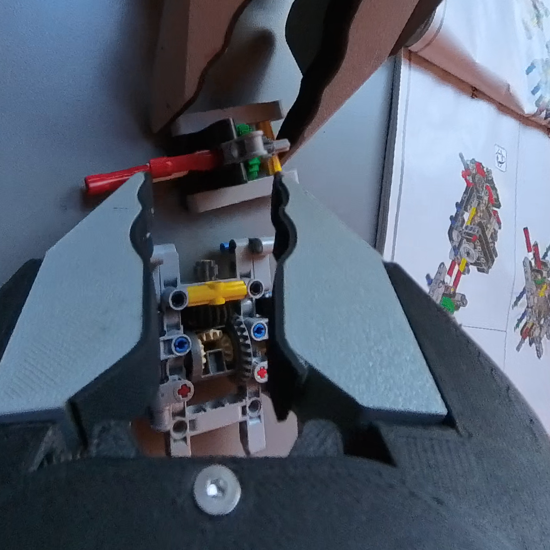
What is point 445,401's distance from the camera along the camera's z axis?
0.241 feet

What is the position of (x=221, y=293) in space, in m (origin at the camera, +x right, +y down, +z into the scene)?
(-0.022, 0.005, 0.151)

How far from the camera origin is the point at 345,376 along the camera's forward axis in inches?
2.92

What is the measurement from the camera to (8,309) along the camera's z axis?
0.074 metres

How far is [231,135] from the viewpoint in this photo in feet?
0.475

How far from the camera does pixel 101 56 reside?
13.7cm

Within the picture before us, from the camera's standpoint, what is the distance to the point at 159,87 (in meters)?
0.135

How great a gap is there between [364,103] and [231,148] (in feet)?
0.378

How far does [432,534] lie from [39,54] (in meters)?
0.167

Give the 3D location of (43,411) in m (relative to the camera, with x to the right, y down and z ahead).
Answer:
(-0.037, 0.021, 0.061)

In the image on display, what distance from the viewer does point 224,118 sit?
15.9 centimetres

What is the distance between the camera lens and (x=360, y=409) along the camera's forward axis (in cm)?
7.0

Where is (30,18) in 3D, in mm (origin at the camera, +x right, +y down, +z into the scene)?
(-90, -94, 121)

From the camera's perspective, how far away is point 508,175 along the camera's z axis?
0.298 metres
